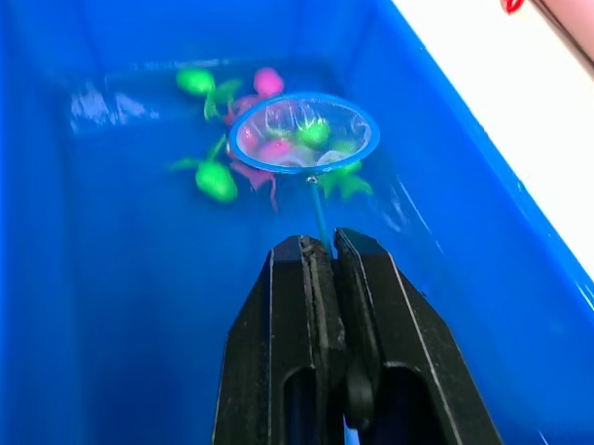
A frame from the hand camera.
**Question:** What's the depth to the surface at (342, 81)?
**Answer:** About 23.8 cm.

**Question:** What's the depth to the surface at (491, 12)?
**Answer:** About 37.5 cm.

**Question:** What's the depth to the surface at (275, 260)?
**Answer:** About 7.3 cm.

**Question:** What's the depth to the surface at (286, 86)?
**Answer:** About 23.2 cm.

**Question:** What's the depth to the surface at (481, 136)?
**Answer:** About 16.2 cm.

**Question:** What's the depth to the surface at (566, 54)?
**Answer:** About 36.1 cm.

